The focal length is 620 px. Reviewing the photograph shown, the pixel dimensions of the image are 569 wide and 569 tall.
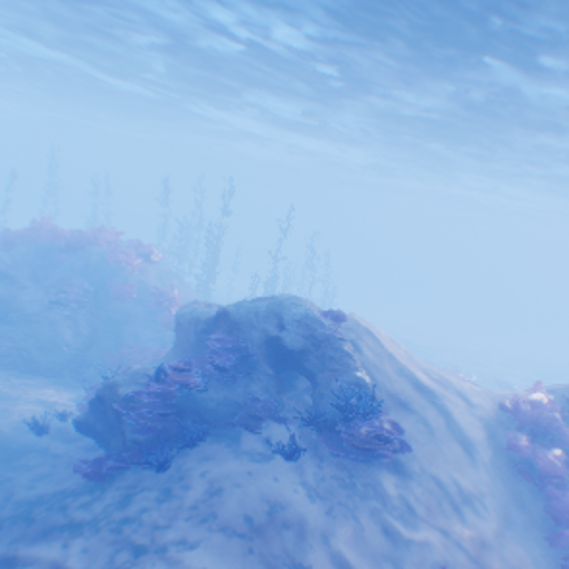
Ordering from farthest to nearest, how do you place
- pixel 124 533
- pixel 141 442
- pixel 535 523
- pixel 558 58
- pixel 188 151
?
pixel 188 151 > pixel 558 58 > pixel 535 523 > pixel 141 442 > pixel 124 533

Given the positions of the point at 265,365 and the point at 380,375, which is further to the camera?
the point at 380,375

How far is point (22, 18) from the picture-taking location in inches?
1155

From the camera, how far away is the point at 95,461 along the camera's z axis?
10.9m

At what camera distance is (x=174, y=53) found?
29.2 metres

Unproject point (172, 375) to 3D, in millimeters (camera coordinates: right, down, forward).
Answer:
(-1976, 1660, 10933)

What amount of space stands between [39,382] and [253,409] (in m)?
10.3

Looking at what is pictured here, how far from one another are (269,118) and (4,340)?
83.8ft

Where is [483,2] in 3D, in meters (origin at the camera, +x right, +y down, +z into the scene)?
(5.08, -7.05, 16.43)

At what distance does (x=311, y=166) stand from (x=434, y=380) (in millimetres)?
50599

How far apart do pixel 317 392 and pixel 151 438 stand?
326 cm

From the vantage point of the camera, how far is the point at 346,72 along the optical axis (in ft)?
84.6

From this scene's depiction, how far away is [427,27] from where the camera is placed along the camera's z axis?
19023 millimetres

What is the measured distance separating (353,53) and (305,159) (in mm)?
34498

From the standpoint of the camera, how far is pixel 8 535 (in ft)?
32.0

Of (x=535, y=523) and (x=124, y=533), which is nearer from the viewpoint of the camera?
(x=124, y=533)

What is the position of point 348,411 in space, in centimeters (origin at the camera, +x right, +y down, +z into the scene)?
(115, 232, 1086)

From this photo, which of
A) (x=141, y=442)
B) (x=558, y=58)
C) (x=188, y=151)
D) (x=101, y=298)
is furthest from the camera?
(x=188, y=151)

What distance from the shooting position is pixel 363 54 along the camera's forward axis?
75.5ft

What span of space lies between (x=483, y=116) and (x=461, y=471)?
20.0 m

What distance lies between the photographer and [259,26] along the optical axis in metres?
22.5

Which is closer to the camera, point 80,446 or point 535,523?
point 535,523

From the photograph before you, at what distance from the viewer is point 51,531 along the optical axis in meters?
9.59
